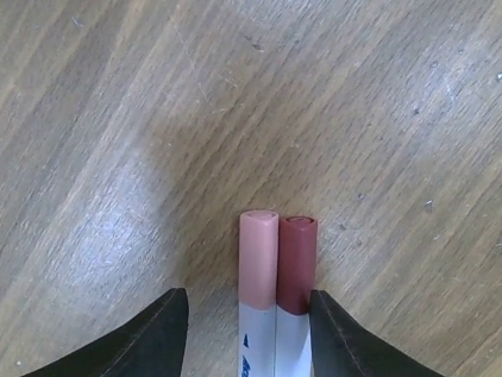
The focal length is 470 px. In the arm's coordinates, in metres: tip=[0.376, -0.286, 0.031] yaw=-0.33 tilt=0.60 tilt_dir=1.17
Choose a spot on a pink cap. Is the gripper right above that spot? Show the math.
Pink cap: pixel (257, 268)
Going straight down, the gripper lands at: (247, 296)
Error right in the image ~ 0.004 m
Error up in the image ~ 0.011 m
Image right, in the arm's axes = (cos(yaw), sin(yaw)) = (cos(-0.33), sin(-0.33)) = (0.946, -0.324)
Image up, in the arm's axes = (-sin(yaw), cos(yaw)) = (0.324, 0.946)
Move = error right * image right + error up * image up = 0.004 * (0.946, -0.324) + 0.011 * (0.324, 0.946) = (0.007, 0.009) m
Target = tip + move = (0.376, -0.286) + (0.007, 0.009) = (0.383, -0.277) m
Length of the move = sqrt(0.007**2 + 0.009**2) = 0.011 m
Lined up (within 0.02 m)? 0.011 < 0.02, so yes
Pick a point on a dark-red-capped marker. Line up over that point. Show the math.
Dark-red-capped marker: pixel (296, 246)
Going straight down, the gripper lands at: (247, 296)
Error right in the image ~ 0.016 m
Error up in the image ~ 0.017 m
Image right, in the arm's axes = (cos(yaw), sin(yaw)) = (cos(-0.33), sin(-0.33)) = (0.946, -0.324)
Image up, in the arm's axes = (-sin(yaw), cos(yaw)) = (0.324, 0.946)
Move = error right * image right + error up * image up = 0.016 * (0.946, -0.324) + 0.017 * (0.324, 0.946) = (0.021, 0.011) m
Target = tip + move = (0.376, -0.286) + (0.021, 0.011) = (0.397, -0.275) m
Length of the move = sqrt(0.021**2 + 0.011**2) = 0.024 m
Lined up already (within 0.02 m)? 0.024 >= 0.02, so no
